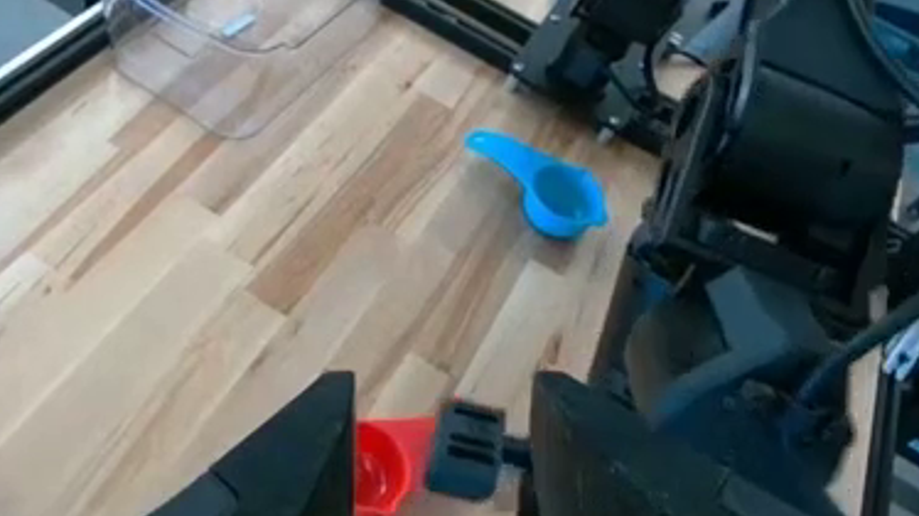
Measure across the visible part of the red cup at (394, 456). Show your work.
Actual size ≈ 5.9 cm
Edge pixels: (394, 421), (394, 512)
Size in the image = 512 - 421 = 91 px
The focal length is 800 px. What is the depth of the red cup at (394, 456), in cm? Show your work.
Distance = focal length · actual size / size in the image = 800 · 5.9 / 91 = 51.9 cm
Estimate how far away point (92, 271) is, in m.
0.566
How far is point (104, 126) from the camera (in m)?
0.641
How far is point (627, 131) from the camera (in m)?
0.790
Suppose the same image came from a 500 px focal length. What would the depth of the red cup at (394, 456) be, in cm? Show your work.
Distance = focal length · actual size / size in the image = 500 · 5.9 / 91 = 32.4 cm
